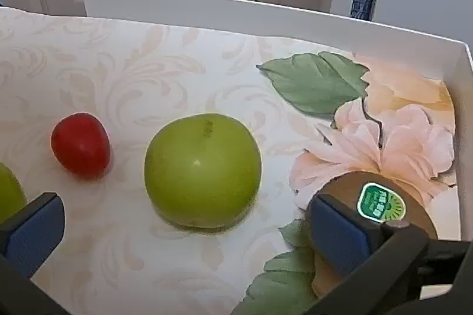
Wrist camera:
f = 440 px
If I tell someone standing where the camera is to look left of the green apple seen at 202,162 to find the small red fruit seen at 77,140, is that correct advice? yes
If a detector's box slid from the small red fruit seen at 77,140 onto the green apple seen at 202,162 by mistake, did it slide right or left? right
